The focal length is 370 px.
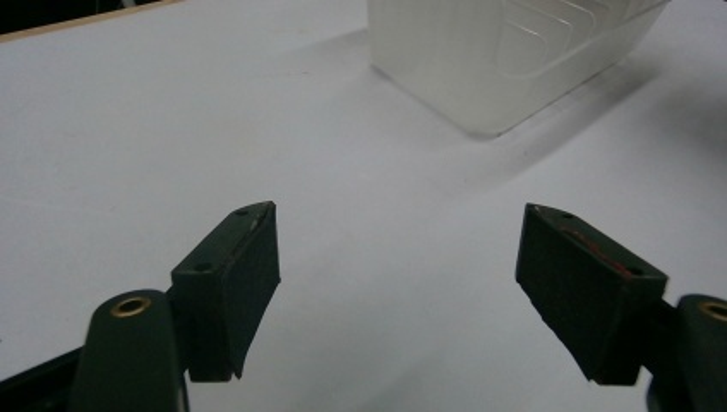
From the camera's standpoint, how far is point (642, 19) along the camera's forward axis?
278 mm

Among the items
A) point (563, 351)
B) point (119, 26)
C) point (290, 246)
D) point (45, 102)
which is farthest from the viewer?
point (119, 26)

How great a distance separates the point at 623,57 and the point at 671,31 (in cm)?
10.4

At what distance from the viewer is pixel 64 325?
0.528 feet

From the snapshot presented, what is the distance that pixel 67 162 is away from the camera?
0.22m

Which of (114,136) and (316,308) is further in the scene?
(114,136)

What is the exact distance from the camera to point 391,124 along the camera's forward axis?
0.26 m

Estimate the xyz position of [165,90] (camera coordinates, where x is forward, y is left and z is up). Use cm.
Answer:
(27.2, 14.6, 8.5)

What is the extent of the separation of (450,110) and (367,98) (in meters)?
0.06

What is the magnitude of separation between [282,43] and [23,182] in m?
0.21

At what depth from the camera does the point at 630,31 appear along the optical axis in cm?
28.0

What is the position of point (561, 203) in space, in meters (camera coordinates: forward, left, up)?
(0.216, -0.115, 0.002)

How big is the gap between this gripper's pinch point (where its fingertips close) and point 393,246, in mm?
80

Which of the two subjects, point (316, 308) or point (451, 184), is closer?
point (316, 308)

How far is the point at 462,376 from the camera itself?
0.501ft

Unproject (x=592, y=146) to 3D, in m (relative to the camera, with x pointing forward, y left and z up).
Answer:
(0.249, -0.154, 0.040)

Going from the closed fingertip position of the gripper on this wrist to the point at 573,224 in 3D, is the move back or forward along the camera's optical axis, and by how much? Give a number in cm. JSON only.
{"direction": "back", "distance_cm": 2.5}

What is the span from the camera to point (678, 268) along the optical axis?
0.19 metres

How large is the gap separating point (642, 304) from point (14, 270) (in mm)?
244

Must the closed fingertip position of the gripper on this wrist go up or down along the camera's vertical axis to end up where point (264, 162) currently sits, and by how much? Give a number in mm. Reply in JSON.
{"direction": "up", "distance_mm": 34}

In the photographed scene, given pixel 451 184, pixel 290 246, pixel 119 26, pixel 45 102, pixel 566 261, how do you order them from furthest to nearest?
pixel 119 26, pixel 45 102, pixel 451 184, pixel 290 246, pixel 566 261

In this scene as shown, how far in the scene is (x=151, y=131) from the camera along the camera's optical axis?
0.24 metres

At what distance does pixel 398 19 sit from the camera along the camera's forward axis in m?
0.24

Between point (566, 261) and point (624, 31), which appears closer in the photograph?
point (566, 261)

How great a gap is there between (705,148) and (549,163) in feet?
0.39

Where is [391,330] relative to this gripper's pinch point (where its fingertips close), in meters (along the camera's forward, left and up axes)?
(0.051, -0.003, -0.047)

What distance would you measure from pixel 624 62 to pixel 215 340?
39.5 centimetres
